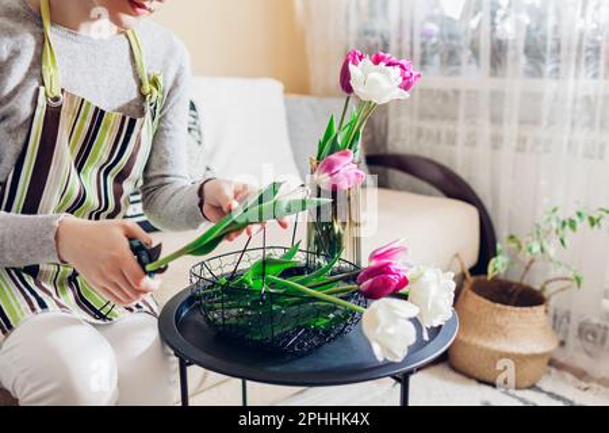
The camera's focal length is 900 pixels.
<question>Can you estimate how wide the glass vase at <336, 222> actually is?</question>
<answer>9 centimeters</answer>
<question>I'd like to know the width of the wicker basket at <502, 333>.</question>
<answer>29 centimeters</answer>
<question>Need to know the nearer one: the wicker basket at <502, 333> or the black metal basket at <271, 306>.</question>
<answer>the black metal basket</answer>
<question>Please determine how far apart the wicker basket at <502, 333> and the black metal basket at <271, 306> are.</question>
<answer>112 centimeters</answer>
